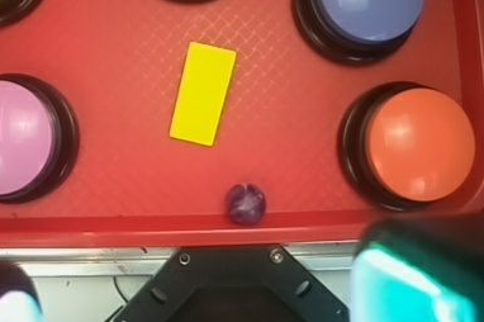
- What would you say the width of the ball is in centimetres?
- roughly 2.5cm
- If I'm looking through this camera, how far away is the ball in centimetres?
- roughly 25.9cm
